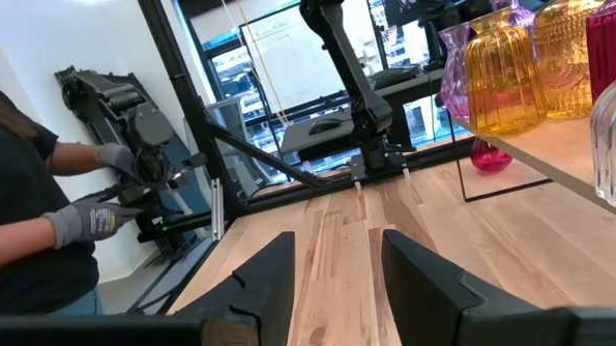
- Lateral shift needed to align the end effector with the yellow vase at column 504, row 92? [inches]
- Approximately 6.5 inches to the right.
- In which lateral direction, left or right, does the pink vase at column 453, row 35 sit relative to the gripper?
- Right for the pink vase at column 453, row 35.
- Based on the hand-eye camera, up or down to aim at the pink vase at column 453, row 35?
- It's up.
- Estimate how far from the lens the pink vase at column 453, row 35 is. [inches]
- Close to 15.9 inches.
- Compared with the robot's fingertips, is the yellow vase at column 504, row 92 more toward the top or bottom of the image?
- The yellow vase at column 504, row 92 is nearer the top of the image than the robot's fingertips.
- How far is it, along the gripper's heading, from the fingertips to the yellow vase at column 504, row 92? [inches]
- 8.5 inches or so.
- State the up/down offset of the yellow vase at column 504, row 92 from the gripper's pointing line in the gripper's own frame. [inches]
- 1.2 inches up relative to the gripper axis.
